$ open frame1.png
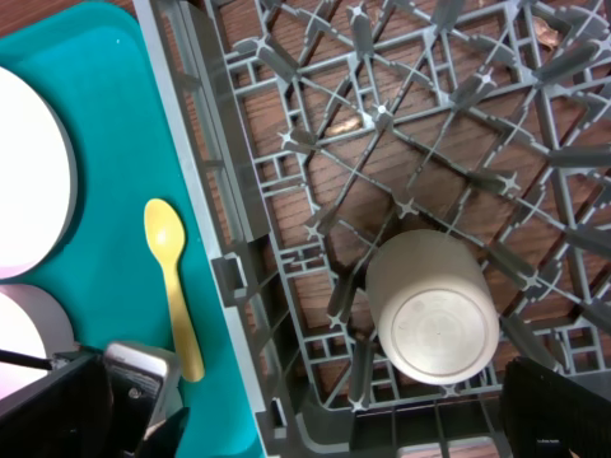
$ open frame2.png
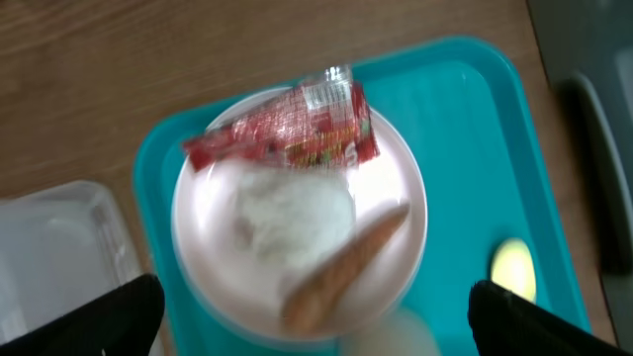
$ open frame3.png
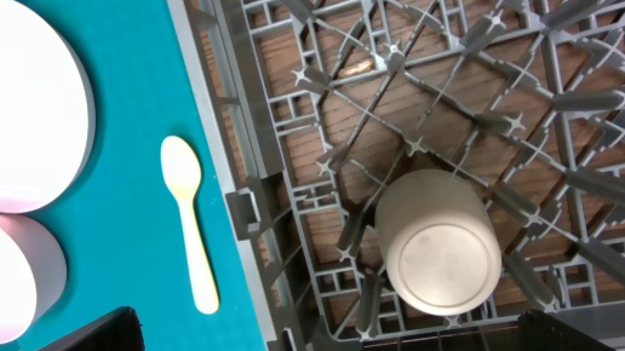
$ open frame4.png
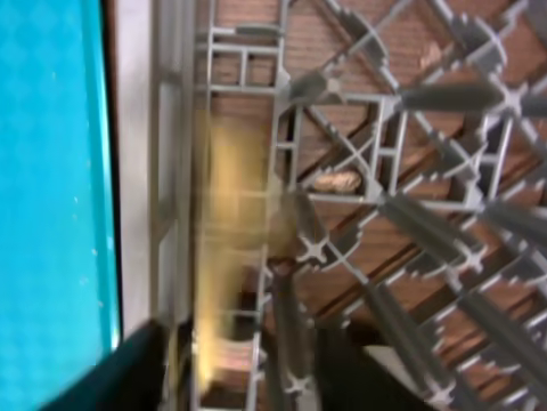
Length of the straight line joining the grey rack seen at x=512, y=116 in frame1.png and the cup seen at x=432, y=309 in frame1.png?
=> 16cm
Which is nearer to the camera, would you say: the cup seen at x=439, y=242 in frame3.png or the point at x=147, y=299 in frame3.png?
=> the cup seen at x=439, y=242 in frame3.png
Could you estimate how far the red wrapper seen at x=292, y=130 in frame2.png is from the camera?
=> 22cm
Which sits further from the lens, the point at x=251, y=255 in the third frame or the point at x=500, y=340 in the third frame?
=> the point at x=500, y=340 in the third frame
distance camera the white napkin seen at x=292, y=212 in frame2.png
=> 23cm
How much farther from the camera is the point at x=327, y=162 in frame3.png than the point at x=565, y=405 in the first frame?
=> 16cm
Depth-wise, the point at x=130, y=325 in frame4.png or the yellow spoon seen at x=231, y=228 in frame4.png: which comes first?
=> the point at x=130, y=325 in frame4.png
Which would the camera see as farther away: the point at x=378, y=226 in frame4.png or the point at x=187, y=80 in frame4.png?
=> the point at x=378, y=226 in frame4.png
